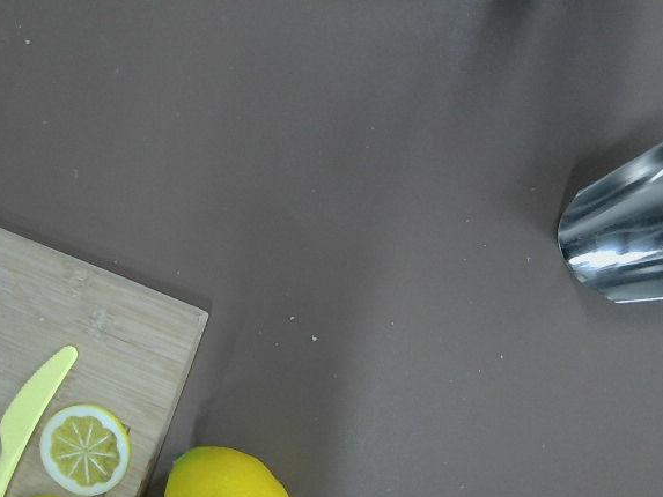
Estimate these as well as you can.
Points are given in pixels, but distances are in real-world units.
Measure how far the point at column 161, row 312 and the point at column 605, row 56 are from each other.
31.6 cm
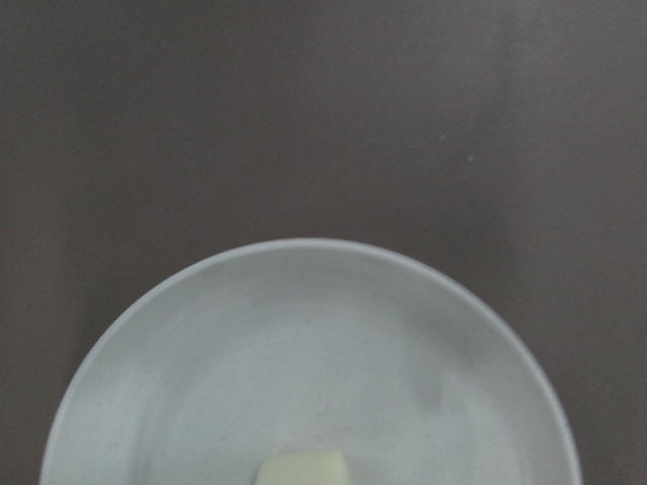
Measure how far the point at column 317, row 257 and the point at column 69, row 174 are from each other.
11.9 cm
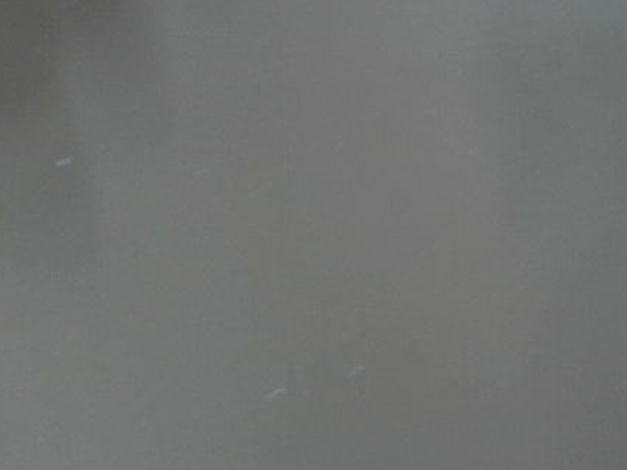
Measure how far the point at column 418, row 44 and the point at column 602, row 441 are from each other.
19.0 cm
